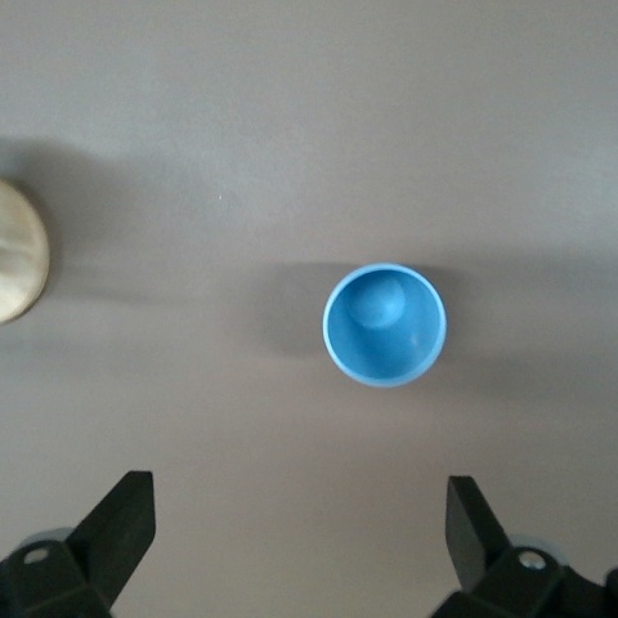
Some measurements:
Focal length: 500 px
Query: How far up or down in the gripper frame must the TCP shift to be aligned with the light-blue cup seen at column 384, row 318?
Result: In the gripper's frame, the light-blue cup seen at column 384, row 318 sits relative to its pointing line, up or down, at 36 mm up.
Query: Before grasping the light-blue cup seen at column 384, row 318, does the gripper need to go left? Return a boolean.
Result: false
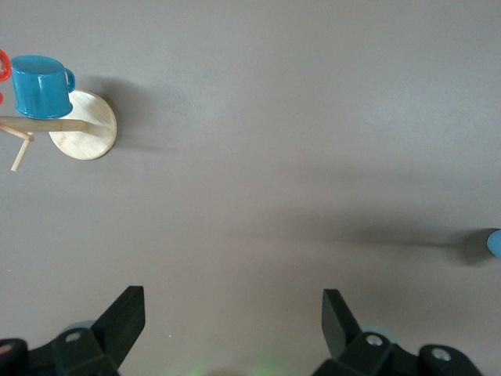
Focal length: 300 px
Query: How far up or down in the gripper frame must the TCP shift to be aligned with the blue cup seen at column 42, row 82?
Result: In the gripper's frame, the blue cup seen at column 42, row 82 sits relative to its pointing line, up or down, at 192 mm up.
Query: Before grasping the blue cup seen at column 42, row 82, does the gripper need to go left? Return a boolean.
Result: true
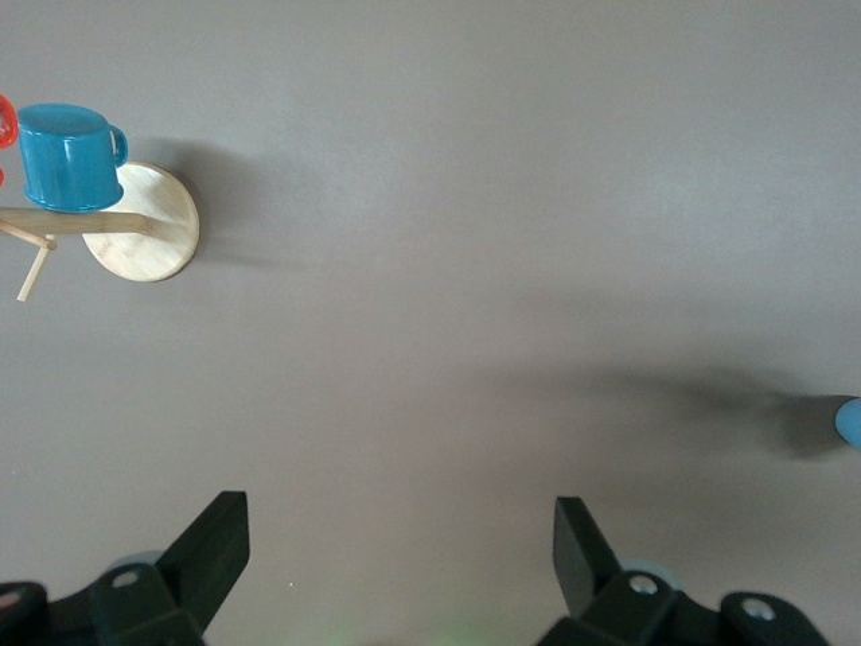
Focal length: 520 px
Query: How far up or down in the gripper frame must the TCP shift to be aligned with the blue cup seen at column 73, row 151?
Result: In the gripper's frame, the blue cup seen at column 73, row 151 sits relative to its pointing line, up or down, at 185 mm up.
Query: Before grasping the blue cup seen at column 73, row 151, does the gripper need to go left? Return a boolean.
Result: true
